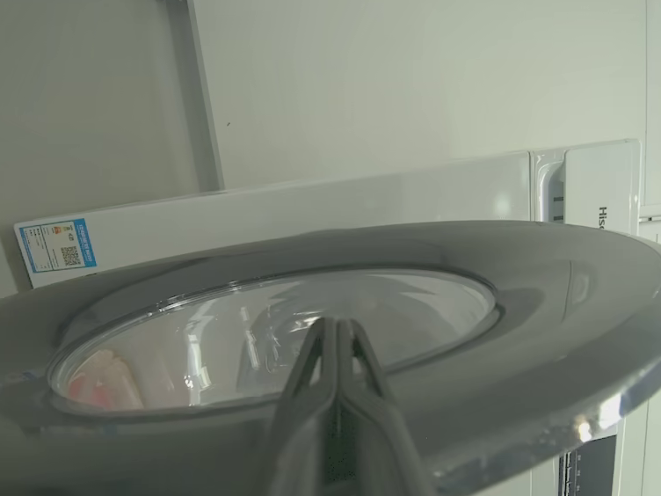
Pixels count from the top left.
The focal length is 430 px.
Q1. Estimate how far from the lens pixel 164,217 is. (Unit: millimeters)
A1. 504 mm.

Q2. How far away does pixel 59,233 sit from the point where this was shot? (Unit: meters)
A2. 0.517 m.

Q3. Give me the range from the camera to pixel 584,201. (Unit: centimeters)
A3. 49.5 cm.

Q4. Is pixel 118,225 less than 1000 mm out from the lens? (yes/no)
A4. Yes.

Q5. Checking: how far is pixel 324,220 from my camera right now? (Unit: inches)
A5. 19.8 in.

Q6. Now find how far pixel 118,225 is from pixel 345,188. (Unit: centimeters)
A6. 27.1 cm.

